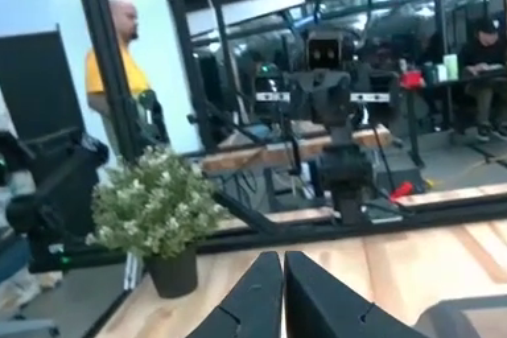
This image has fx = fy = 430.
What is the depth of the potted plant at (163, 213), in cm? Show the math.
Physical size ≈ 14.7 cm
Edges: (132, 253), (199, 171)
Size in the image = √((199 - 132)² + (253 - 171)²) = 106 px
Depth = focal length · physical size / size in the image = 430 · 14.7 / 106 = 59.6 cm
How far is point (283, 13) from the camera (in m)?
4.479
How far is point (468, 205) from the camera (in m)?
0.742
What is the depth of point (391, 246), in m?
0.679
